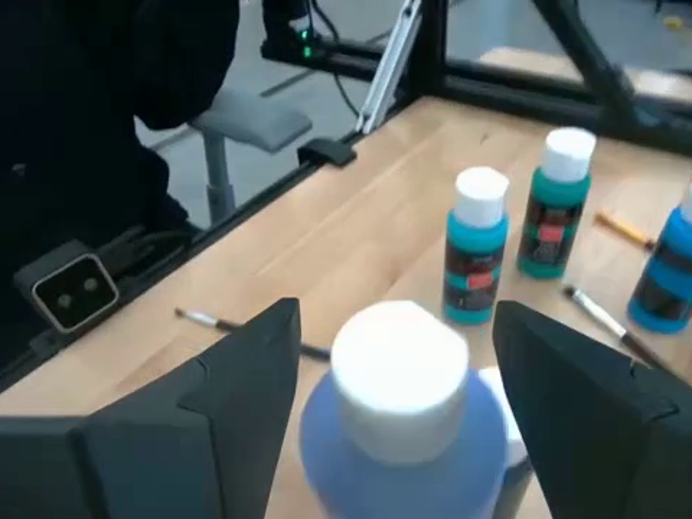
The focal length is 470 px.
Q1. Moving the teal bottle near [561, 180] horizontally to reach the white cap near [398, 351]: right or left?
Options: right | left
A1. left

Q2. Moving the white cap near [398, 351] so it sits at the teal bottle: farther from the camera, or closer to the camera?
Options: closer | farther
A2. farther

Q3. Should the white cap near [398, 351] go down or up in the frame in order to reach the teal bottle?
Options: down | up
A3. up

